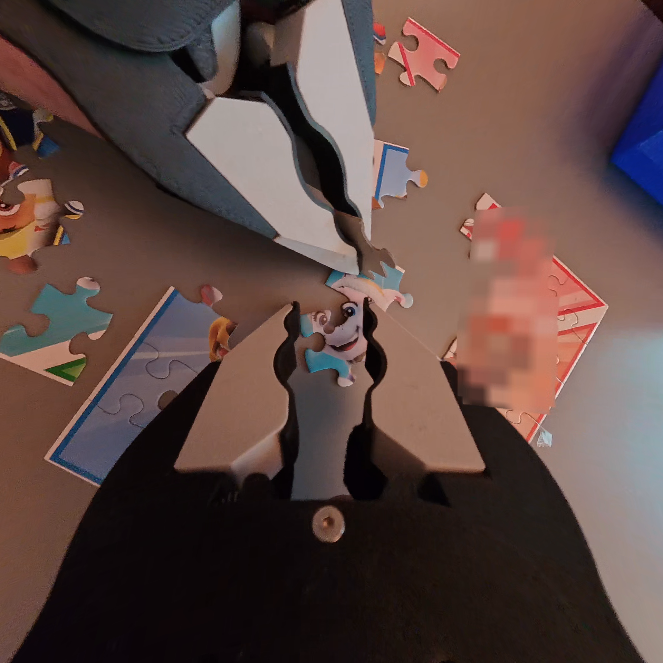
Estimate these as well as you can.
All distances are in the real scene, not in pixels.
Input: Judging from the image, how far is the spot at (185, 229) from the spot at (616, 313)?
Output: 28.3 cm
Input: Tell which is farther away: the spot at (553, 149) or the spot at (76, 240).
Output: The spot at (553, 149)
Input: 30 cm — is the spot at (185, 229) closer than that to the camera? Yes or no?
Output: Yes
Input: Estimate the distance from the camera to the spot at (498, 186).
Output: 18.4 cm
